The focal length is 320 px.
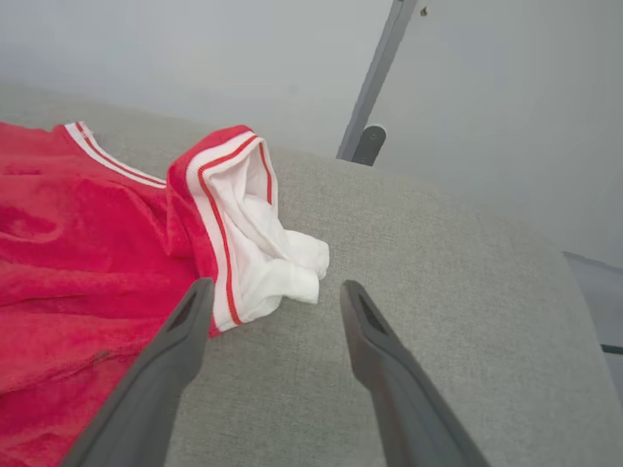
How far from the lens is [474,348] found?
0.881 ft

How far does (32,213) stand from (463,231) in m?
0.374

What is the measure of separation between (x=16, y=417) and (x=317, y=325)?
18.0 cm

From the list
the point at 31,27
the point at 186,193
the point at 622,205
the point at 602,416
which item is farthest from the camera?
the point at 622,205

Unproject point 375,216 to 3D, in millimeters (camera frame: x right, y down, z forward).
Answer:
(62, -17, 329)

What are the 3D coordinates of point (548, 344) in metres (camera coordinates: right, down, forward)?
(0.202, 0.095, 0.294)

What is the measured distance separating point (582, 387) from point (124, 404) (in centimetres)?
34.7

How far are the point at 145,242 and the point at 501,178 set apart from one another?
0.649 m

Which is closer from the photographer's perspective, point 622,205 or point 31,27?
point 31,27

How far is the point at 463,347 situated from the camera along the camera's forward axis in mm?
266

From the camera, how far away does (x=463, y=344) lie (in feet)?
0.879

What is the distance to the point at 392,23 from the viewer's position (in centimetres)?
44.0

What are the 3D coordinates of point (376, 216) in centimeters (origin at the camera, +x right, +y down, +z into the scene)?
(6.3, -1.6, 32.9)

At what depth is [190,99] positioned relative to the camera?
0.502 meters

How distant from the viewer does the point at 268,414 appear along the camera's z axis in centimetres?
19.3

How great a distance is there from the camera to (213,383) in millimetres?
193

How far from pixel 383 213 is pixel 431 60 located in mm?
287

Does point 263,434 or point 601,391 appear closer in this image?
point 263,434

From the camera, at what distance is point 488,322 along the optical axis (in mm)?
289

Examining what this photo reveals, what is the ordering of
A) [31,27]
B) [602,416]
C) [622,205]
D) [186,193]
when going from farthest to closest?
[622,205], [31,27], [602,416], [186,193]

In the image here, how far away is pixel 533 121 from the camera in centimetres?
54.7

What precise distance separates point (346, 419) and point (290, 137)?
454mm

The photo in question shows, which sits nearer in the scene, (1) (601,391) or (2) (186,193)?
(2) (186,193)
